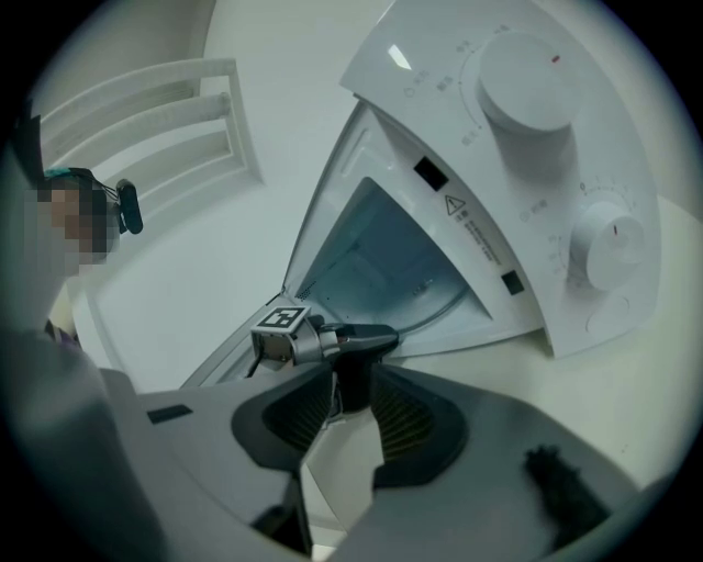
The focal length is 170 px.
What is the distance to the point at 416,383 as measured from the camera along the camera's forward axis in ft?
0.254

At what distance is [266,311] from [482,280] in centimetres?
32.9

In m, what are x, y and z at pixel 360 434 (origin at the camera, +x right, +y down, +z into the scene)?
(0.007, 0.232, 0.204)

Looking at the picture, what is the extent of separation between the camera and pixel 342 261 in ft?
1.423

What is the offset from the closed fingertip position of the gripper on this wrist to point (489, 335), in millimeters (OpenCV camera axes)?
(145, 1, 35)

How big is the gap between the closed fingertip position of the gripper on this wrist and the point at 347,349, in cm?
9.5

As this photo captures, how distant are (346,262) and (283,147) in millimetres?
515

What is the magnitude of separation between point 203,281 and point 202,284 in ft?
0.040

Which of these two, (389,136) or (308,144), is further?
(308,144)

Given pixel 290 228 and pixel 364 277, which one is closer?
pixel 364 277

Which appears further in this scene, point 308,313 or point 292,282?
point 292,282

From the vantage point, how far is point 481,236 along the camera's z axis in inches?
3.81

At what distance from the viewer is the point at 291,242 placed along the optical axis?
0.654 m

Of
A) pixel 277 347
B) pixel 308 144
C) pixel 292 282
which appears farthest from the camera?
pixel 308 144

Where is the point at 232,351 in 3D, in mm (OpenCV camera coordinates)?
(-209, 115, 230)

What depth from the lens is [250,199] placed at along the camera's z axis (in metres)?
0.632

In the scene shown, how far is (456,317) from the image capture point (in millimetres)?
187

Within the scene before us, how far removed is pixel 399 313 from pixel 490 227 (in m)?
0.270

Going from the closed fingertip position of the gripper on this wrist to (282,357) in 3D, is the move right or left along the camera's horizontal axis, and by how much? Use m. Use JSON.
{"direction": "left", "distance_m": 0.091}

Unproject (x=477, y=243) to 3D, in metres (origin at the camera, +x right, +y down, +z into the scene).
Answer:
(0.086, -0.029, 0.101)

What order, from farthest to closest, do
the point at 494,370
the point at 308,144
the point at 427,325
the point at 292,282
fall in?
the point at 308,144 → the point at 292,282 → the point at 427,325 → the point at 494,370

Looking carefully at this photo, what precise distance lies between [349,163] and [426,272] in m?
0.304

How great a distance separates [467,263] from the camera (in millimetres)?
115

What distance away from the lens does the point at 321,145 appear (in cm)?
42.0

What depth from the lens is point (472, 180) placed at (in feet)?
0.193

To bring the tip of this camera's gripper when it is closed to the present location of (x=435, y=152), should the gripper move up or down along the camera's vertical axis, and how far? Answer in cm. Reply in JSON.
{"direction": "up", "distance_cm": 11.3}

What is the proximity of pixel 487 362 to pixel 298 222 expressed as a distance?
2.554ft
